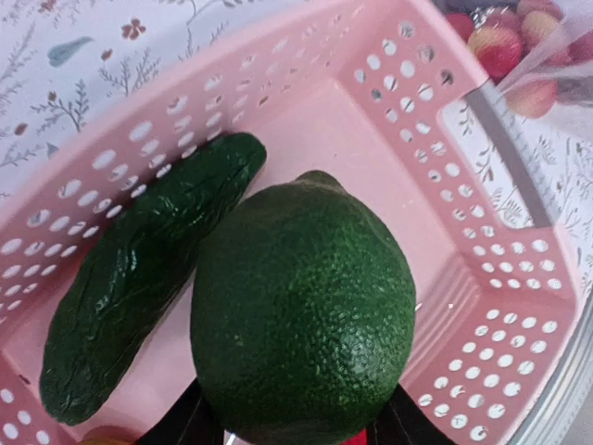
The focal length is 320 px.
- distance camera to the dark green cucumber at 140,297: 11.7cm.
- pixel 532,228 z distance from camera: 13.6cm.
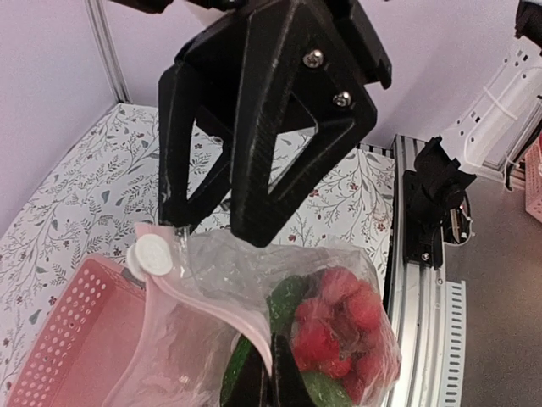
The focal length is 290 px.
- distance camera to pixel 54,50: 46.3cm.
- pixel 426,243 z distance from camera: 41.0cm.
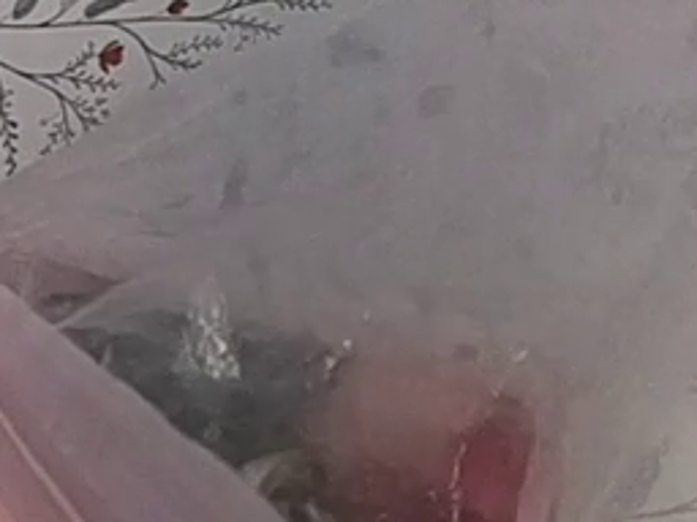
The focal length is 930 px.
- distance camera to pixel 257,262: 33.9cm.
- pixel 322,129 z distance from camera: 36.1cm.
